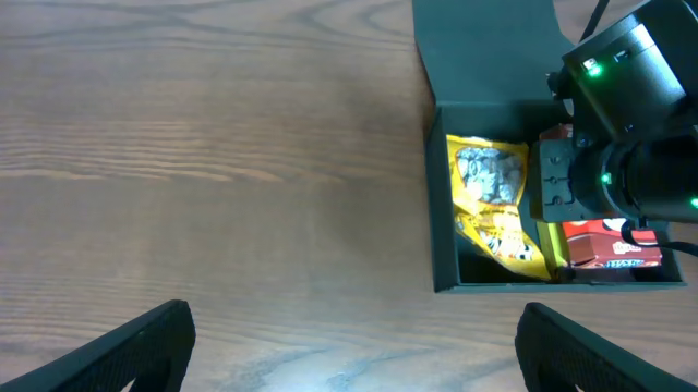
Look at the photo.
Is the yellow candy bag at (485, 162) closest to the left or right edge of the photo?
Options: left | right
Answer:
right
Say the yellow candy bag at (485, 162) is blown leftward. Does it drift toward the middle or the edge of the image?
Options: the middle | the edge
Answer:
the middle
